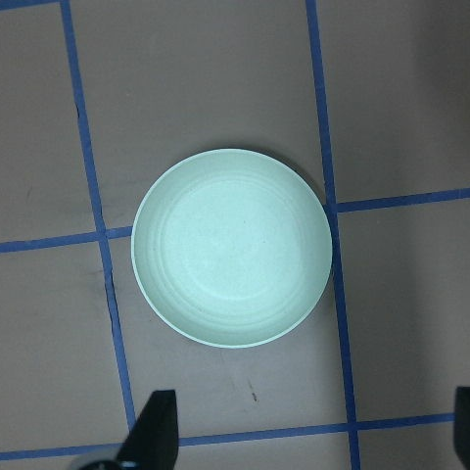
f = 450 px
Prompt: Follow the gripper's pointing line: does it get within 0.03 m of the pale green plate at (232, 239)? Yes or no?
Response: no

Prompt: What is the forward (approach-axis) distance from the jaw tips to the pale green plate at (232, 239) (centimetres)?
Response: About 31.8 cm along the axis.

